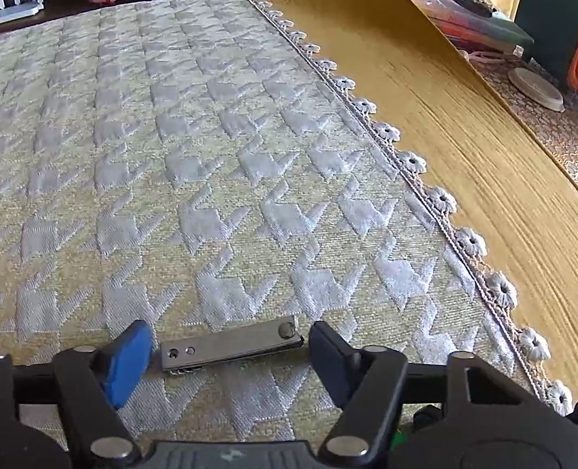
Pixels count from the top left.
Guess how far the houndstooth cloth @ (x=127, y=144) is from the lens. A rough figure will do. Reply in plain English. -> From the look of it, the houndstooth cloth @ (x=127, y=144) is 24 cm from the camera.
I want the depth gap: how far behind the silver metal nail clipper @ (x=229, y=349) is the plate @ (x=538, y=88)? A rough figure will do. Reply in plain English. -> Along the optical axis, the plate @ (x=538, y=88) is offset behind the silver metal nail clipper @ (x=229, y=349) by 25 cm.
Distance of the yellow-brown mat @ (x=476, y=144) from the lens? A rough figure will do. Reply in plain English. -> In camera coordinates, the yellow-brown mat @ (x=476, y=144) has a depth of 30 cm.
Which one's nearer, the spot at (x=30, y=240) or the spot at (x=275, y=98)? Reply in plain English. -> The spot at (x=30, y=240) and the spot at (x=275, y=98) differ in depth, and the closer of them is the spot at (x=30, y=240).
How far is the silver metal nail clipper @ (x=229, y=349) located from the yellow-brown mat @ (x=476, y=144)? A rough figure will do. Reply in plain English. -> distance from the silver metal nail clipper @ (x=229, y=349) to the yellow-brown mat @ (x=476, y=144) is roughly 26 cm
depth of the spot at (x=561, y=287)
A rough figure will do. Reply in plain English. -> The distance from the camera to the spot at (x=561, y=287) comes out to 21 cm.
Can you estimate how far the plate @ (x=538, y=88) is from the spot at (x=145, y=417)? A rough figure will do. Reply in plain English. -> From the spot at (x=145, y=417) to the plate @ (x=538, y=88) it is 52 cm.
